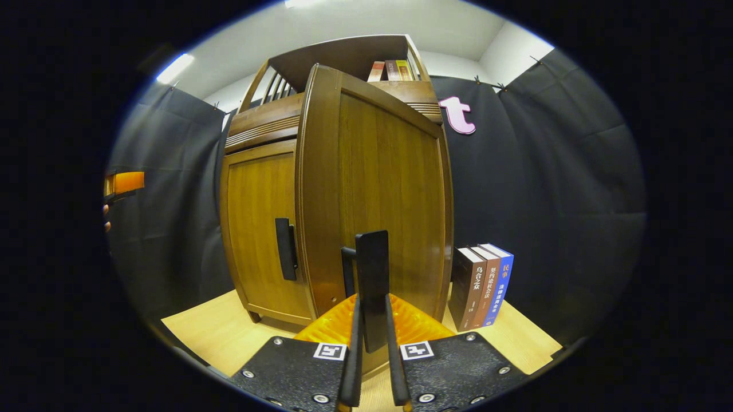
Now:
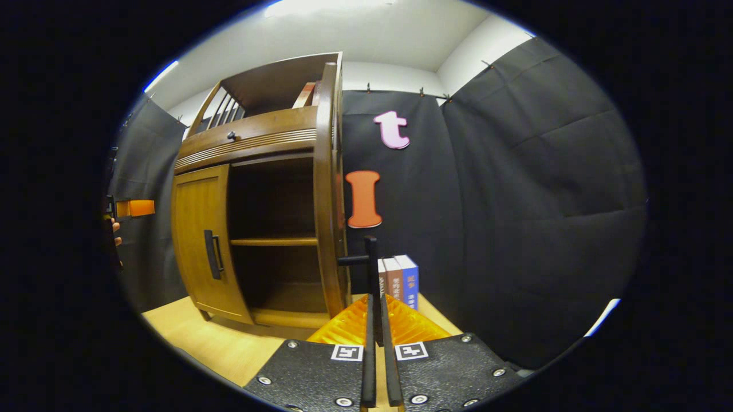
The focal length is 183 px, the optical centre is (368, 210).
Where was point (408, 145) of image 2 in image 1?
[474, 131]
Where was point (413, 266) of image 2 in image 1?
[508, 255]
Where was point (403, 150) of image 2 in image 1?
[470, 136]
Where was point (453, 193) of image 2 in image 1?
[519, 183]
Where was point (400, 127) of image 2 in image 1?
[464, 113]
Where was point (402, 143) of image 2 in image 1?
[469, 129]
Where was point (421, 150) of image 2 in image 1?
[486, 137]
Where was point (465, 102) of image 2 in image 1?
[522, 93]
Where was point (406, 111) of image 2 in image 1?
[467, 98]
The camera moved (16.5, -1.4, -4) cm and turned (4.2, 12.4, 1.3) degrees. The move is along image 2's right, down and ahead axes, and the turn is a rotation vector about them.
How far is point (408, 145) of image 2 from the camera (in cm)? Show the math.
In image 1: (474, 131)
Lens distortion: too large to triangulate
Depth by eye ≈ 100.8 cm
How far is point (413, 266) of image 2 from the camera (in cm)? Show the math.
In image 1: (508, 255)
Lens distortion: too large to triangulate
Depth by eye ≈ 46.0 cm
